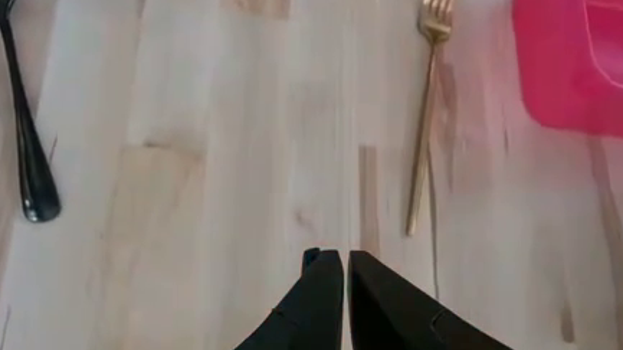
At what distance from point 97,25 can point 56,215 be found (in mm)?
112

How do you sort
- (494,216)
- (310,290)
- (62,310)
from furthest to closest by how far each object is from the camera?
(494,216)
(62,310)
(310,290)

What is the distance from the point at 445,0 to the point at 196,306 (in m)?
0.256

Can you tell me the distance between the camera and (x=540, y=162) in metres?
0.305

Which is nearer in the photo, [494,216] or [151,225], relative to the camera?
[151,225]

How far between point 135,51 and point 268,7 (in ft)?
0.281

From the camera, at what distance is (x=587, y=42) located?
0.838 feet

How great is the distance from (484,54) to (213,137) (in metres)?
0.193

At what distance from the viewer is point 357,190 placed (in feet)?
0.890

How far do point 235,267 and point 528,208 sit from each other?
7.27 inches

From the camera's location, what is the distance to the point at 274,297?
0.242 m

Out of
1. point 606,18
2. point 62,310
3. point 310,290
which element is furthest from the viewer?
point 606,18

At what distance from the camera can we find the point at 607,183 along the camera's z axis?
0.312m

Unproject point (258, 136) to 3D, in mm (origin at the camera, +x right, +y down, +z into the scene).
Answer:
(-31, -22, 269)

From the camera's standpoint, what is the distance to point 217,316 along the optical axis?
233 mm

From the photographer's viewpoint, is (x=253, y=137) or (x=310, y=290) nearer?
(x=310, y=290)

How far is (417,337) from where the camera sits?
6.6 cm

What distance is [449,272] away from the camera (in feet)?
0.877

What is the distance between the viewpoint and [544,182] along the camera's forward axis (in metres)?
0.301

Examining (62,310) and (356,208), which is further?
(356,208)

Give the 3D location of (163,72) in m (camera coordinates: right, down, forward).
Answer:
(-0.085, -0.058, 0.269)

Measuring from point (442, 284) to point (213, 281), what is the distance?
0.127m

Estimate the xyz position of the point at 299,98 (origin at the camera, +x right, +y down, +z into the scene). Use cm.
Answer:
(-0.7, -4.5, 28.3)
